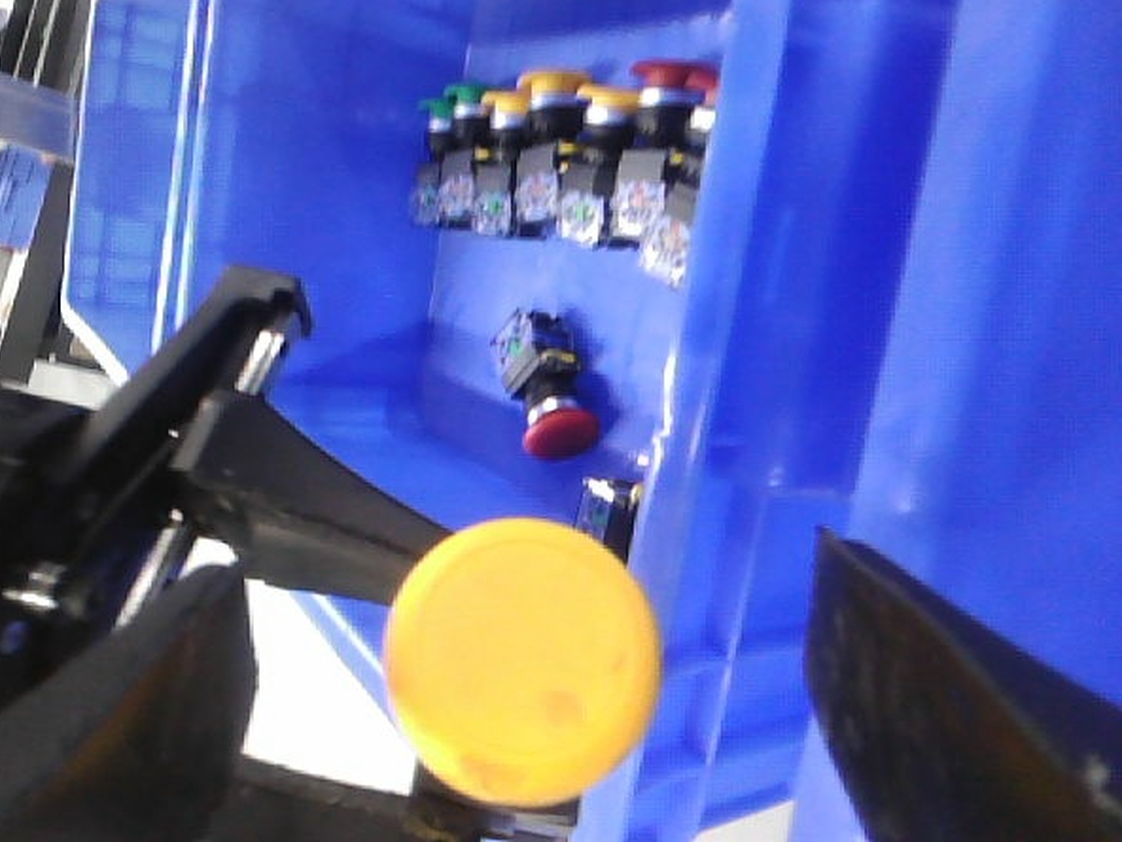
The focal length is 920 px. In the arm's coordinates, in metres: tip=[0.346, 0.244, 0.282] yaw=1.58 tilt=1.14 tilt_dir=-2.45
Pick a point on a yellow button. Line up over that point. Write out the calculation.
Yellow button: pixel (523, 638)
Where the gripper would land: (612, 627)
Error right in the picture ≈ -0.009 m
Error up in the picture ≈ -0.001 m
Picture right, in the arm's axes = (cos(yaw), sin(yaw)) = (cos(1.58), sin(1.58)) = (-0.009, 1.000)
Picture up, in the arm's axes = (-sin(yaw), cos(yaw)) = (-1.000, -0.009)
Move = error right * picture right + error up * picture up = -0.009 * (-0.009, 1.000) + (-0.001) * (-1.000, -0.009) = (0.001, -0.009) m
Target = tip + move = (0.346, 0.244) + (0.001, -0.009) = (0.347, 0.235) m
Distance to move = sqrt(0.001^2 + (-0.009)^2) = 0.009 m
Lined up already (within 0.02 m)? 0.009 < 0.02, so yes
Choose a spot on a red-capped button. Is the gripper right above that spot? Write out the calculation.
Red-capped button: pixel (564, 434)
Where the gripper would land: (612, 627)
Error right in the picture ≈ -0.244 m
Error up in the picture ≈ 0.140 m
Picture right, in the arm's axes = (cos(yaw), sin(yaw)) = (cos(1.58), sin(1.58)) = (-0.009, 1.000)
Picture up, in the arm's axes = (-sin(yaw), cos(yaw)) = (-1.000, -0.009)
Move = error right * picture right + error up * picture up = -0.244 * (-0.009, 1.000) + 0.140 * (-1.000, -0.009) = (-0.138, -0.245) m
Target = tip + move = (0.346, 0.244) + (-0.138, -0.245) = (0.208, -0.001) m
Distance to move = sqrt((-0.138)^2 + (-0.245)^2) = 0.281 m
Lined up (within 0.02 m)? 0.281 >= 0.02, so no
